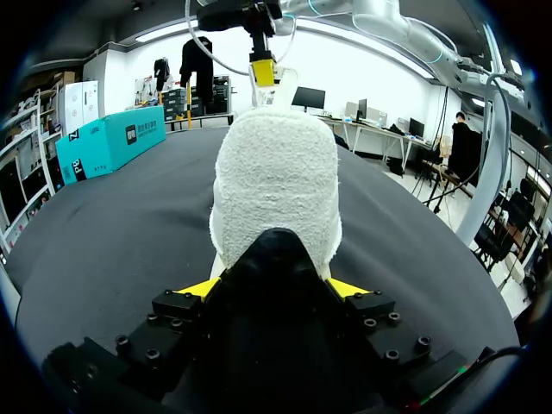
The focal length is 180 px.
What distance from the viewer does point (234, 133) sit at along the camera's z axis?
0.266ft

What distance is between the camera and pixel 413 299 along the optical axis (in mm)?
110

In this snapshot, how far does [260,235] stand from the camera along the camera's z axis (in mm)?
88

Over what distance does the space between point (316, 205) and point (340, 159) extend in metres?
0.385

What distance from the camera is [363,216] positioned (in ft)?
0.704

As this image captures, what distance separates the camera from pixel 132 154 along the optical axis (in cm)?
40.9

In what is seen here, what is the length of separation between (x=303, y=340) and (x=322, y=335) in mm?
13

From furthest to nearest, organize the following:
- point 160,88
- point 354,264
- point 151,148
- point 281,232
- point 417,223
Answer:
1. point 160,88
2. point 151,148
3. point 417,223
4. point 354,264
5. point 281,232

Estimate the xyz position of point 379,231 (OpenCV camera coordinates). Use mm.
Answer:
(125, 24, 190)

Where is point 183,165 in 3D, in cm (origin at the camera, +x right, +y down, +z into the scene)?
(-19.5, -9.9, 34.6)

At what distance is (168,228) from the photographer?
17.5 cm

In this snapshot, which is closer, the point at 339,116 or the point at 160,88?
the point at 160,88

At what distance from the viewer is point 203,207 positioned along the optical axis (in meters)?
0.214

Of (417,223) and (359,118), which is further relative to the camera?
(359,118)

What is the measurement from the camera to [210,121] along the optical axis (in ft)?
9.287

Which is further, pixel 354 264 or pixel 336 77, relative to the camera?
pixel 336 77

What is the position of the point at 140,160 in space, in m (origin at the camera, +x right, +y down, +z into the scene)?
(-0.372, -0.140, 0.389)

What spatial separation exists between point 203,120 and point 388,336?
3475 millimetres

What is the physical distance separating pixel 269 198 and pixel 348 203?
0.187 meters

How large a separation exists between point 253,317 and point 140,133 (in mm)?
631

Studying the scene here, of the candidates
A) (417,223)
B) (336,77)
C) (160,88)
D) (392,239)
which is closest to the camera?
(392,239)

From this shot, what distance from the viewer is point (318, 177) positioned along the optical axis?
84 millimetres

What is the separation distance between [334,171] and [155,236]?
180 mm
